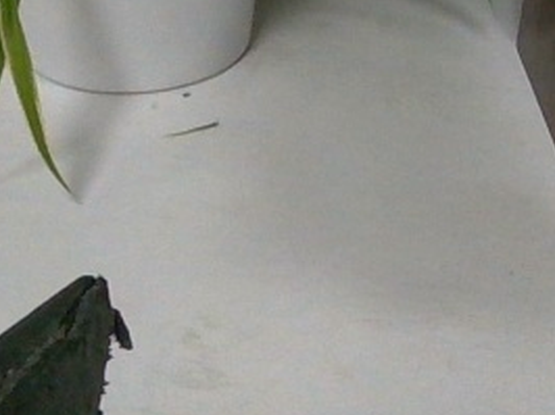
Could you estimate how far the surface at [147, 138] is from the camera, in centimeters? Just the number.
44.9
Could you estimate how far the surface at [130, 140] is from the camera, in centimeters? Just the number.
44.8
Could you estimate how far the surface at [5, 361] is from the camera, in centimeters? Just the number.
8.4
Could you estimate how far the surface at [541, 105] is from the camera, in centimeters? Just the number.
47.0
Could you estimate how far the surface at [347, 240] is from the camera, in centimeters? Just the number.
38.2
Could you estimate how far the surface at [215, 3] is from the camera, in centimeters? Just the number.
46.8
